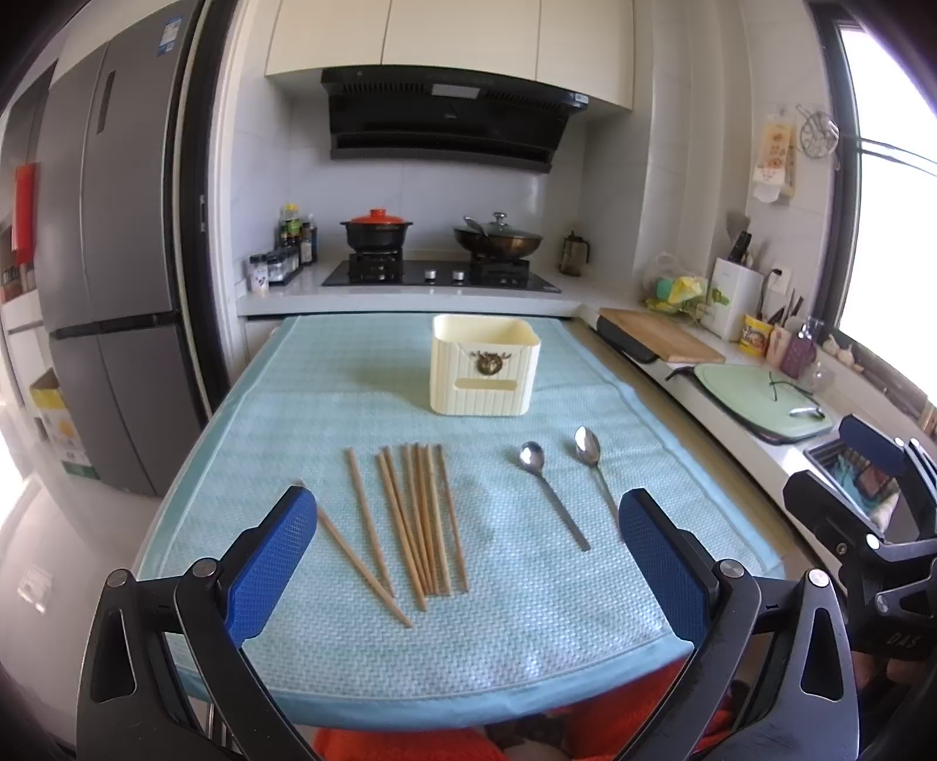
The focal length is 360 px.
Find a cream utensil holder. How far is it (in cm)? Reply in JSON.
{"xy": [483, 366], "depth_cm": 53.0}
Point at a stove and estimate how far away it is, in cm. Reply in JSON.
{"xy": [385, 268], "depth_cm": 113.5}
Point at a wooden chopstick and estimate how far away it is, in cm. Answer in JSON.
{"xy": [352, 463], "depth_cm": 45.1}
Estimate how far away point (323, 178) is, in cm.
121.2
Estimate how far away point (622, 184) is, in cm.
109.4
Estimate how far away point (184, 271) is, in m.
0.719
